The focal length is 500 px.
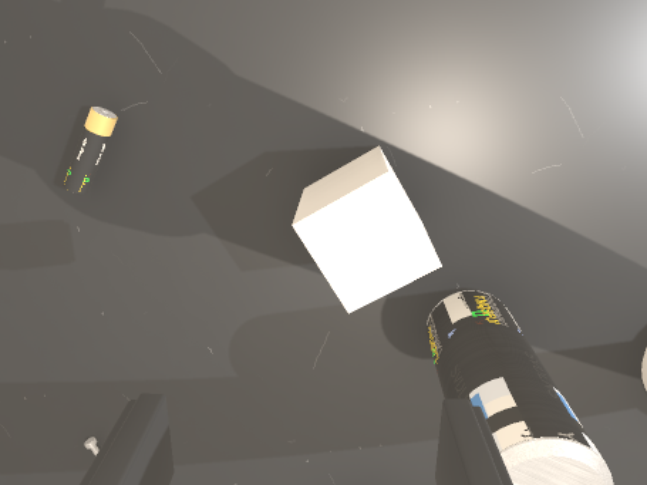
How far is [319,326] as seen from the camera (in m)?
0.326

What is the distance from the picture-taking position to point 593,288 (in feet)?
1.008

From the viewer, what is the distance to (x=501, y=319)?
10.87 inches

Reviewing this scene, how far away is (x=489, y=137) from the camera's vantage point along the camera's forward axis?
27.8 cm

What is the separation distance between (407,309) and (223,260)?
120mm

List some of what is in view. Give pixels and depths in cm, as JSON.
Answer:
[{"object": "bolt", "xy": [91, 444], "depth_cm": 36.0}, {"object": "can", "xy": [521, 414], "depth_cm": 20.3}, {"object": "block", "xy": [364, 231], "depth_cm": 22.8}, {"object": "battery", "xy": [90, 150], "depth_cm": 27.7}]

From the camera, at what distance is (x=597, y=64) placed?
0.859 feet

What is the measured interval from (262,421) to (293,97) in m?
0.223

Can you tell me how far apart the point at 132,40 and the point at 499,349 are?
0.827 feet

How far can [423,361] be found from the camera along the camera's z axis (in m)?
0.331

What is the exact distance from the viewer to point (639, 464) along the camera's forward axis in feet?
1.155

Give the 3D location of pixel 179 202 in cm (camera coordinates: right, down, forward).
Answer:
(-8.7, -2.4, 30.0)

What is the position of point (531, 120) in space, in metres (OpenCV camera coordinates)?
(0.116, -0.068, 0.274)

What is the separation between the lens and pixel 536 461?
0.618 ft
